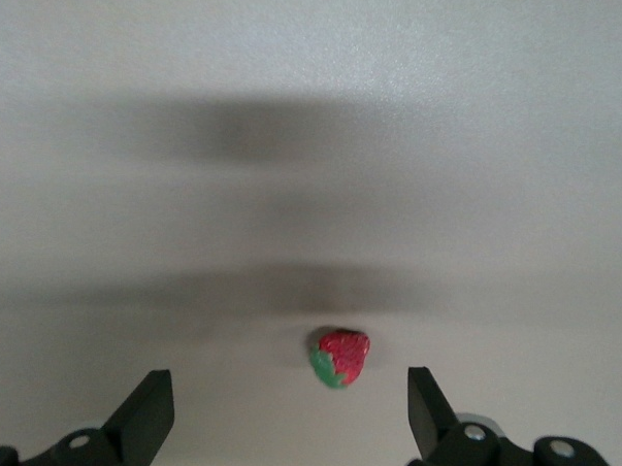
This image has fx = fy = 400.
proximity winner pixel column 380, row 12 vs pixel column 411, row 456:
Pixel column 380, row 12.
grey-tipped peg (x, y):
No grey-tipped peg in this image.
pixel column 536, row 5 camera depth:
18.7cm.
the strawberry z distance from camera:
23.6cm.
